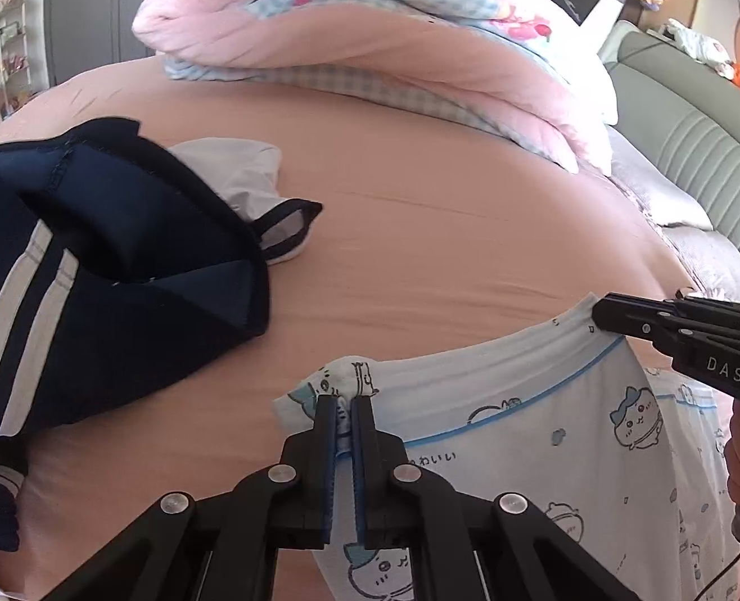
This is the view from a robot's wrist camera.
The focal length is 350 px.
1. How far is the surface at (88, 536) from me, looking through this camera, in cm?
9 centimetres.
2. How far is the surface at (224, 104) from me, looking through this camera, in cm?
44 centimetres.
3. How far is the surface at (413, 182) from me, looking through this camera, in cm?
36 centimetres.
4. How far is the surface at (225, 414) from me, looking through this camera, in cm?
16 centimetres.
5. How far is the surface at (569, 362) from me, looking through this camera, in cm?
15 centimetres.
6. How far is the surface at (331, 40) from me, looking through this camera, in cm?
41 centimetres.
